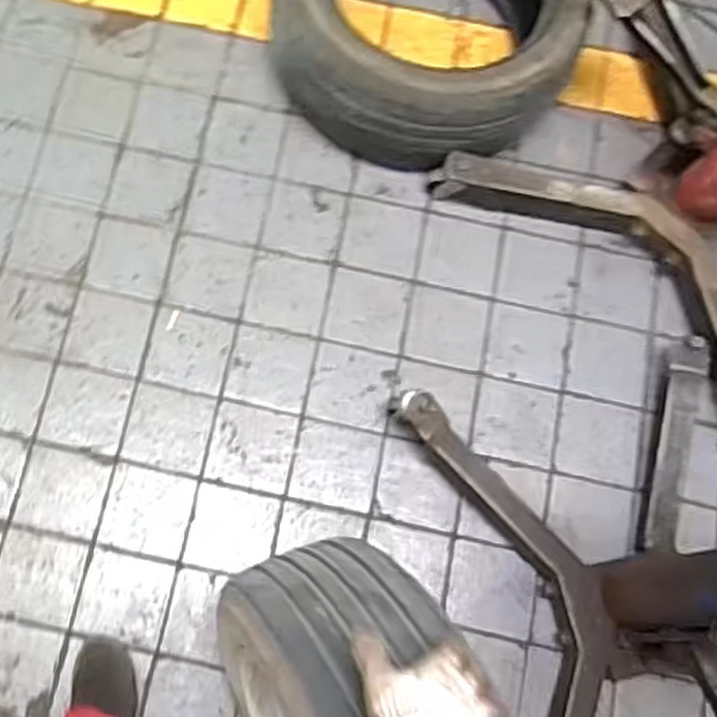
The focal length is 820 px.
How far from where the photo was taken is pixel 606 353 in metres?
1.664

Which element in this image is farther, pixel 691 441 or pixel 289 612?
pixel 691 441

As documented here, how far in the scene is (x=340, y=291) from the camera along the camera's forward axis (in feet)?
5.271

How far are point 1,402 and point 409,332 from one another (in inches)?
30.47

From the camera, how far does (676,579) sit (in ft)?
4.532

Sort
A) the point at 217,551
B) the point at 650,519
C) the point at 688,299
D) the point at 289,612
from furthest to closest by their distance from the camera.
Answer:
1. the point at 688,299
2. the point at 650,519
3. the point at 217,551
4. the point at 289,612

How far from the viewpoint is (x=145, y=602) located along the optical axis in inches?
53.25

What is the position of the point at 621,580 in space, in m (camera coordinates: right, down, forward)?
(0.438, 0.385, 1.486)

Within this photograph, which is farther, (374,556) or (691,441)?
(691,441)

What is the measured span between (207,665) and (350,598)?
0.563 metres

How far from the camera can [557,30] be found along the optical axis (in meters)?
1.605

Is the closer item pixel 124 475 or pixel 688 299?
pixel 124 475

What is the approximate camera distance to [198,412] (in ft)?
4.864

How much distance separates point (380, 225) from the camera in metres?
1.669

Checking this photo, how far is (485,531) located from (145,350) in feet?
2.288

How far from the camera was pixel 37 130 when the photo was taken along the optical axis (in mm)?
1600

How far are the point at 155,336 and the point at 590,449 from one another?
0.828 meters

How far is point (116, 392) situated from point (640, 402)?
3.175ft

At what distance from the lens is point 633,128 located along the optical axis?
184.4 centimetres

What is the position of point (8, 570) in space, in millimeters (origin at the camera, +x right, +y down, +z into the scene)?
(-610, 371, 1332)

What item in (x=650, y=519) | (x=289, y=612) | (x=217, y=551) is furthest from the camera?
(x=650, y=519)

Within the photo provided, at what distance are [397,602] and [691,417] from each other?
886mm

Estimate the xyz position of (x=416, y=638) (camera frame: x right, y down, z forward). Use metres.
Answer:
(0.056, 0.287, 0.842)
